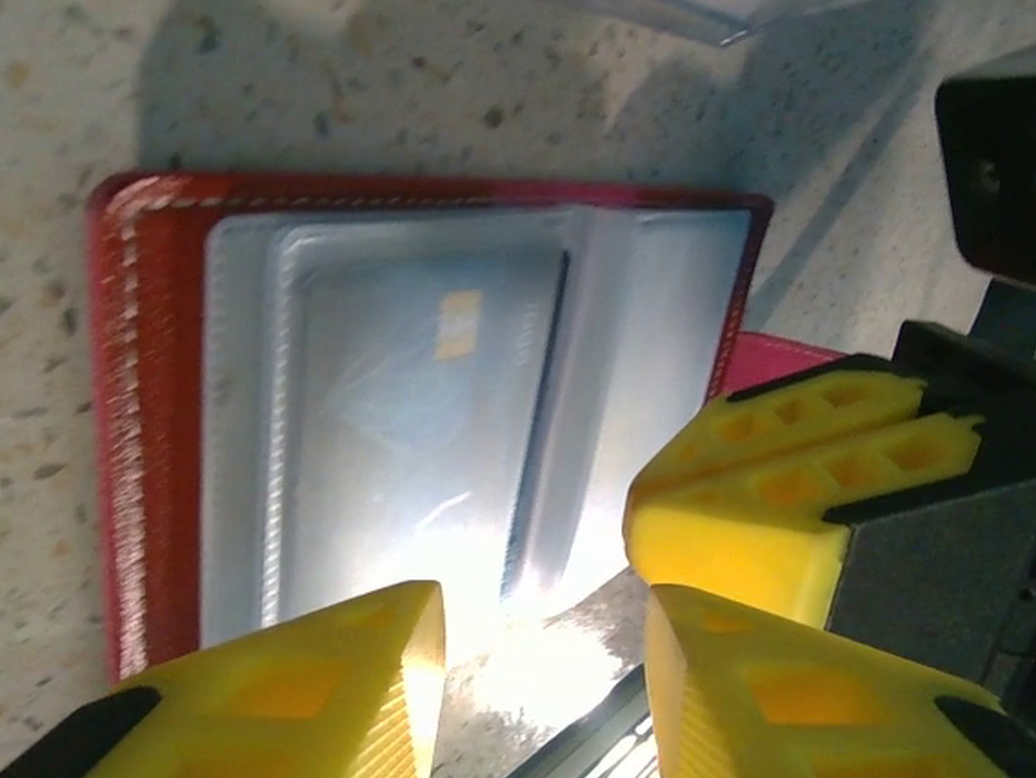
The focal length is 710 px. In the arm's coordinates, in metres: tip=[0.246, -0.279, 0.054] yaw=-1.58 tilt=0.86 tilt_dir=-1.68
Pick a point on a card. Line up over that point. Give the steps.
Card: pixel (417, 417)
Spot straight below the gripper: (385, 504)
Gap right in the picture: about 0.008 m
Gap up in the picture: about 0.013 m
Picture right, in the arm's axes = (cos(yaw), sin(yaw)) = (cos(-1.58), sin(-1.58)) = (-0.009, -1.000)
Picture up, in the arm's axes = (-sin(yaw), cos(yaw)) = (1.000, -0.009)
Move = gap right * picture right + gap up * picture up = 0.008 * (-0.009, -1.000) + 0.013 * (1.000, -0.009) = (0.013, -0.008) m
Goal = tip + move = (0.246, -0.279) + (0.013, -0.008) = (0.259, -0.287) m
Length of the move = sqrt(0.013^2 + (-0.008)^2) = 0.015 m
Already lined up (within 0.02 m)? 0.015 < 0.02, so yes
